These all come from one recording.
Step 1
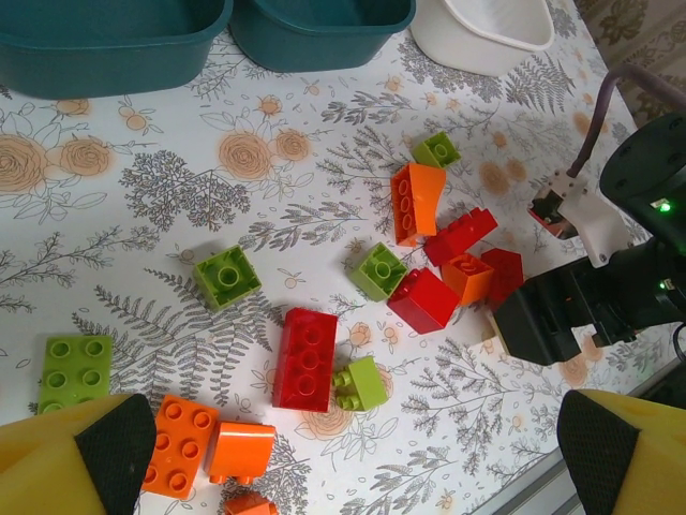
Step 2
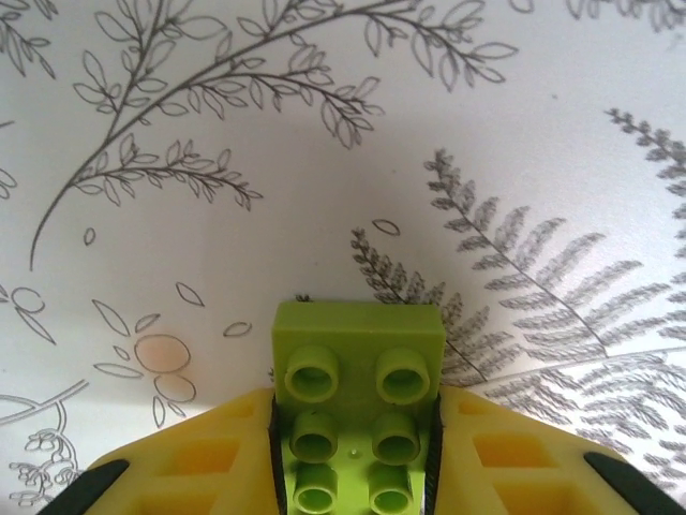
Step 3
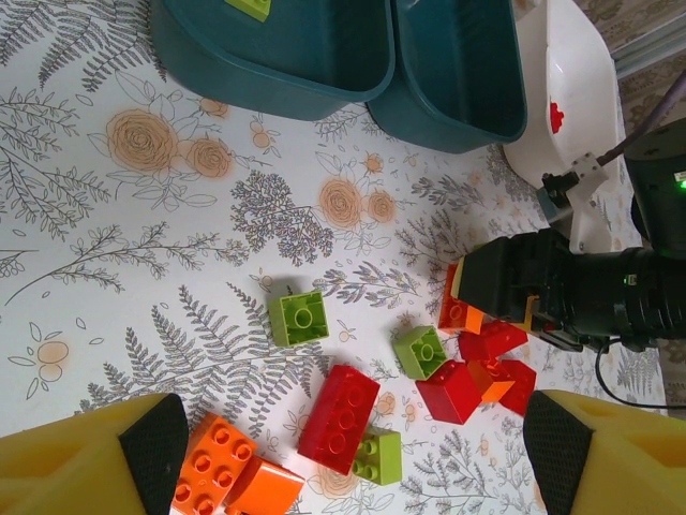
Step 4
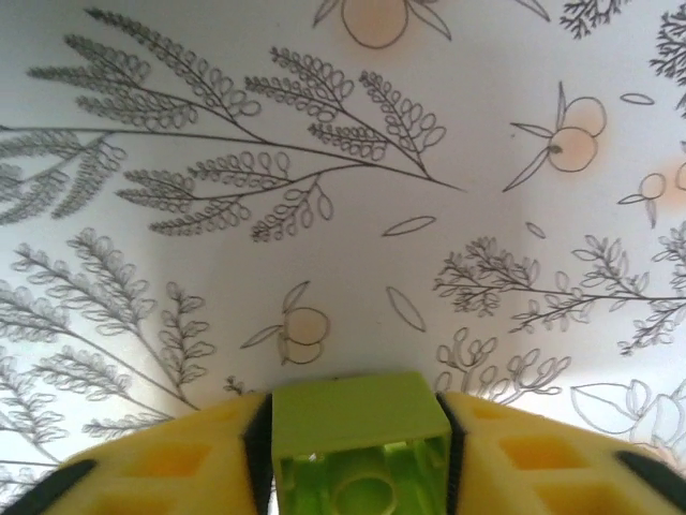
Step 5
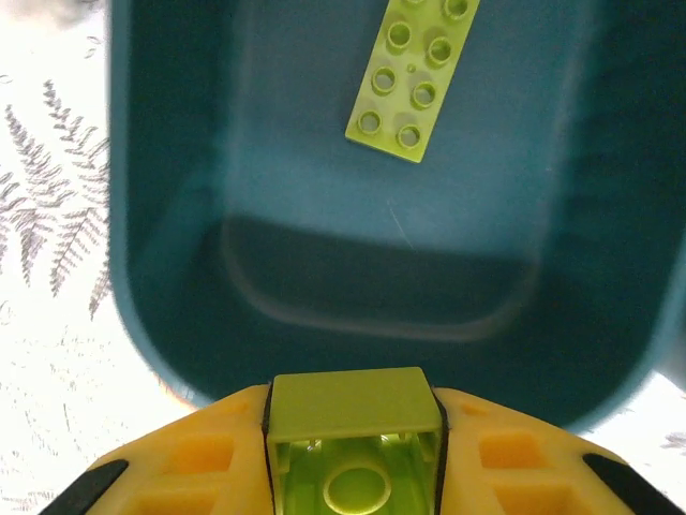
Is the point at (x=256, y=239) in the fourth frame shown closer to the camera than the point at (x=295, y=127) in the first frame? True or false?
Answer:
True.
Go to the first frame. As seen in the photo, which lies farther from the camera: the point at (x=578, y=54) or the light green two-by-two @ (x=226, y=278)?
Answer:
The point at (x=578, y=54).
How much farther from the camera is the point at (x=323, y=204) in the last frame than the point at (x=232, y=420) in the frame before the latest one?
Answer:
9.7 cm.
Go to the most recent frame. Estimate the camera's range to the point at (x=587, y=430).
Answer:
12.6 cm.
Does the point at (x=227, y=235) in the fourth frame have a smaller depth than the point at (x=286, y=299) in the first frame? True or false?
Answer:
True.
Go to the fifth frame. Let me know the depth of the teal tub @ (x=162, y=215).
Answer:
13.1 cm.
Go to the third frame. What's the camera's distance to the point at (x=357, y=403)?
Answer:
28.4 cm.
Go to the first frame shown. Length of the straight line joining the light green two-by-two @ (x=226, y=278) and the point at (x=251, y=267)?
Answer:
1.7 cm.
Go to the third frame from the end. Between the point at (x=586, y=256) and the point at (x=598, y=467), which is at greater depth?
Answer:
The point at (x=586, y=256).
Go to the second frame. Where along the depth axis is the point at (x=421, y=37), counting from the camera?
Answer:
6.3 cm.
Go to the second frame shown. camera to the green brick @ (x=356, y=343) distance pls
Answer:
7.6 cm.
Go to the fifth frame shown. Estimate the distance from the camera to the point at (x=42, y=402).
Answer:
19.7 cm.
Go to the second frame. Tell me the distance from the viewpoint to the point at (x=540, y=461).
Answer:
6.5 cm.
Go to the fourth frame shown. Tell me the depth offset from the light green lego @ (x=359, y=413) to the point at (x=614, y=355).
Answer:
2.5 cm.
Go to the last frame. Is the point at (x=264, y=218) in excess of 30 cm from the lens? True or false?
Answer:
False.
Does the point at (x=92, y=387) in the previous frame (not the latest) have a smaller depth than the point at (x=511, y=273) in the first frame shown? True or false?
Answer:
True.
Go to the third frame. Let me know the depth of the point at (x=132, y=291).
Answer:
23.7 cm.
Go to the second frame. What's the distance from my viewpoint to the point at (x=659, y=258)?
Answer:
7.6 cm.
